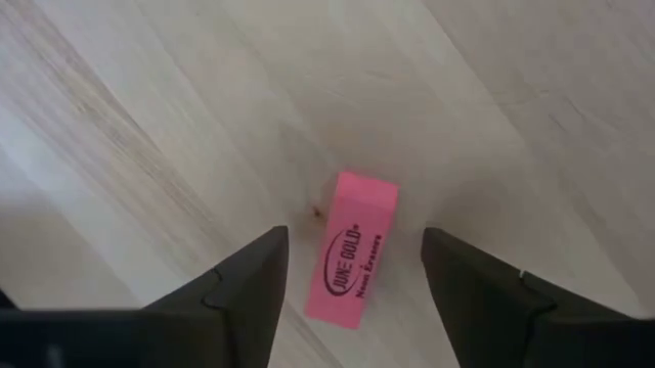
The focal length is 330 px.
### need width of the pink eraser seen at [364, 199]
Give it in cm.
~2cm.

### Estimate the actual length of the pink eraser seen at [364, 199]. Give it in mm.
~47mm.

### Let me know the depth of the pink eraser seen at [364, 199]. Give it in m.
~0.10m.

